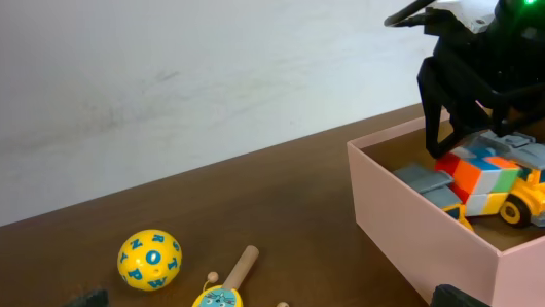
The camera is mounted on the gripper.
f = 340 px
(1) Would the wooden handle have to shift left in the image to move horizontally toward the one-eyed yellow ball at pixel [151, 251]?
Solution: Yes
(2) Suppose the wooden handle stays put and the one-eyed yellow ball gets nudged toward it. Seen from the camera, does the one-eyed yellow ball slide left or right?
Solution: Right
